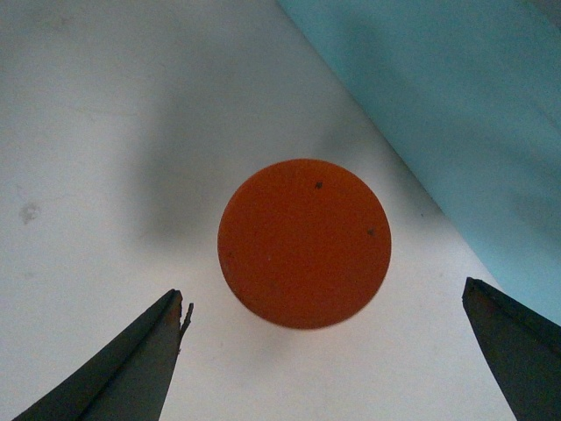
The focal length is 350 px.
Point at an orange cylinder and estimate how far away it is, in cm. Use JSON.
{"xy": [305, 242], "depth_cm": 8.5}
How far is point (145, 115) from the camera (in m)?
0.175
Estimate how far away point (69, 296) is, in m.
0.161
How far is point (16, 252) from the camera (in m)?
0.164
